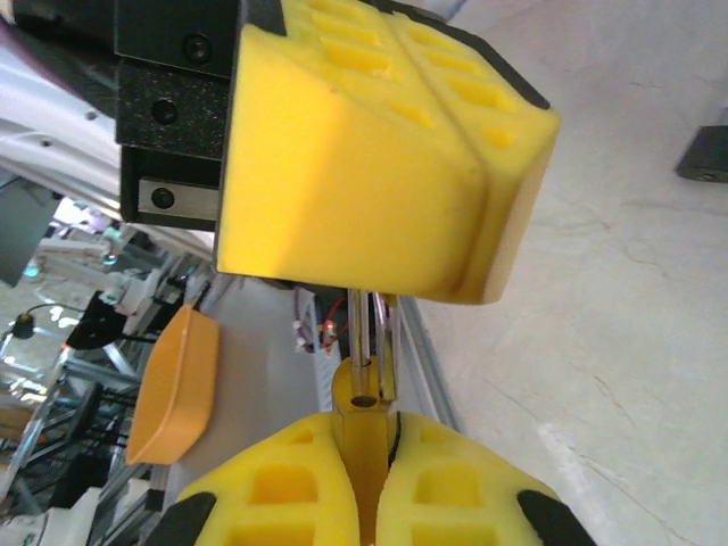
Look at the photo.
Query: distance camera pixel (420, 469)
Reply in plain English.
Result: That's 7.0 cm.
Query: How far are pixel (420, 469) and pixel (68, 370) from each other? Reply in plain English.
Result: Roughly 372.2 cm in a straight line.
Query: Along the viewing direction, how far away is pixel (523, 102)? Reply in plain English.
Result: 6.9 cm.
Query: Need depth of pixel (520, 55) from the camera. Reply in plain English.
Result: Depth: 42.9 cm.
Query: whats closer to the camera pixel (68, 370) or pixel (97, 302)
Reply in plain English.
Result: The closer one is pixel (97, 302).
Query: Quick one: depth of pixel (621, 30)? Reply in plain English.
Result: Estimated at 34.0 cm.
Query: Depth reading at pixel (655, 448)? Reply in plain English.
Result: The camera is 21.1 cm from pixel (655, 448).
